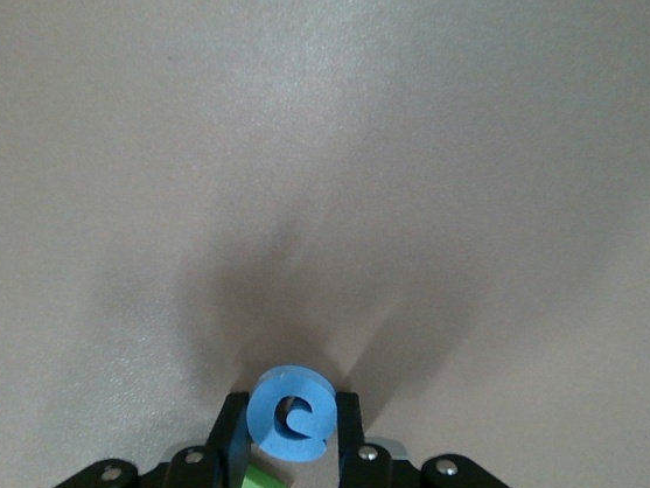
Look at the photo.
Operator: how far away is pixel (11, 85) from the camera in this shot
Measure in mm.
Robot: about 141 mm
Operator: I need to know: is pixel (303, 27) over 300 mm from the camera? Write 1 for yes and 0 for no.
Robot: 0
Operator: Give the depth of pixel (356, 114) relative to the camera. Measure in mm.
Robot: about 146 mm
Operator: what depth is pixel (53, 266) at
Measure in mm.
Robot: about 149 mm
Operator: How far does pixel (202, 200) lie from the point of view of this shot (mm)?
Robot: about 148 mm
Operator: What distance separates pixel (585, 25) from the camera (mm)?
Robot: about 144 mm
